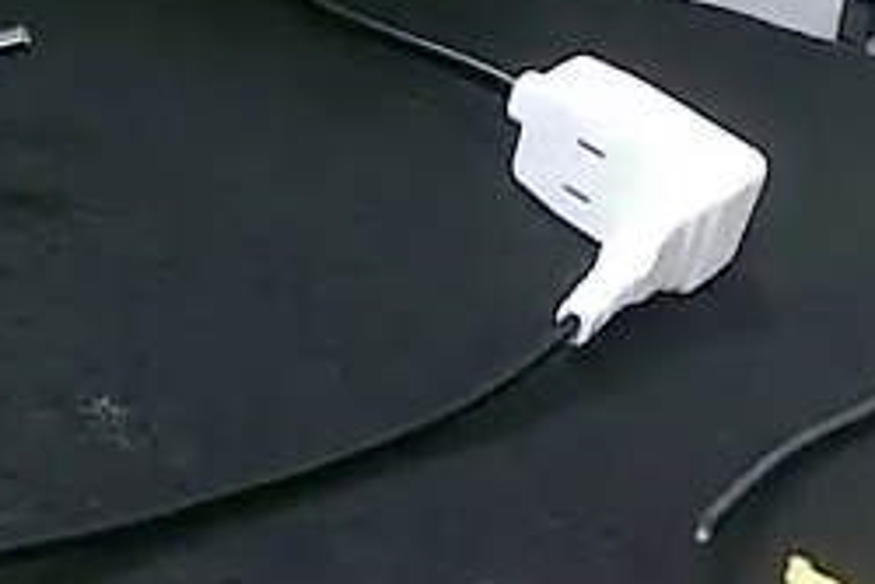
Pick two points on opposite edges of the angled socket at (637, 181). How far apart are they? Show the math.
Physical size ≈ 4.2 cm
Edges: (552, 208), (749, 146)
Apparent size = √((749 − 552)² + (208 − 146)²) = 207 px
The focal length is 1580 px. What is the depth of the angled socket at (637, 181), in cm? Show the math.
Distance from the camera = focal length × physical size ÷ apparent size = 1580 × 4.2 ÷ 207 = 32.1 cm
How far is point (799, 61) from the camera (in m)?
0.414
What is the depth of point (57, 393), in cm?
24.6
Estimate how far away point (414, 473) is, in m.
0.258
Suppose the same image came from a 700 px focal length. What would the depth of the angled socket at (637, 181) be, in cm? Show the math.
Distance from the camera = focal length × physical size ÷ apparent size = 700 × 4.2 ÷ 207 = 14.2 cm
